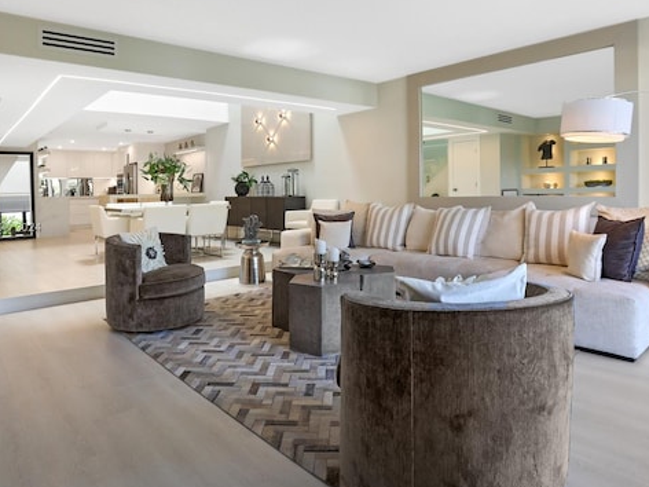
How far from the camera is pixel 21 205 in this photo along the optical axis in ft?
36.2

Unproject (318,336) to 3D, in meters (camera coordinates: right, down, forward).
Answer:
(-0.05, 0.63, 3.34)

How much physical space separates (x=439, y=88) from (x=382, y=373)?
529 centimetres

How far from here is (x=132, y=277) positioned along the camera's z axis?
12.5ft

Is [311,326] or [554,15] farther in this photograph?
[554,15]

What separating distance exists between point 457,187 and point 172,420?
4.65 m

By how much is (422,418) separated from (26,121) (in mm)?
8021

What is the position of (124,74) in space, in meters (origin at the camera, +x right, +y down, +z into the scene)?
(-1.98, -1.66, 4.71)

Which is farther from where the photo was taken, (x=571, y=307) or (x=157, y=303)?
(x=157, y=303)

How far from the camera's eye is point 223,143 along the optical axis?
10644mm

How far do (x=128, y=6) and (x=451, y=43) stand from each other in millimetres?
3152

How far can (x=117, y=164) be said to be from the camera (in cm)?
1501

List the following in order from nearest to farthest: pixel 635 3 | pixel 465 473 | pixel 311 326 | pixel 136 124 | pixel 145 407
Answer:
pixel 465 473 → pixel 145 407 → pixel 311 326 → pixel 635 3 → pixel 136 124

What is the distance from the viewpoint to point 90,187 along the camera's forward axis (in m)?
14.6

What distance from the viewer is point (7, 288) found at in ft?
17.1

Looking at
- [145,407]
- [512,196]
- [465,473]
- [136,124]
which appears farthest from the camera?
[136,124]

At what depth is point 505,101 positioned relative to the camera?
554cm

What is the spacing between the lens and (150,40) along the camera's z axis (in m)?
4.71

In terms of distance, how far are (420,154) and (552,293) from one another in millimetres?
4971

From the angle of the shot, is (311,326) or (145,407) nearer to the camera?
(145,407)

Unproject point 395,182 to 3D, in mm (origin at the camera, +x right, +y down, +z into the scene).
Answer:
(975, -851, 6806)

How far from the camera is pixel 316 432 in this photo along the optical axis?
91.9 inches

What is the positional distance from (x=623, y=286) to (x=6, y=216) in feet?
39.3
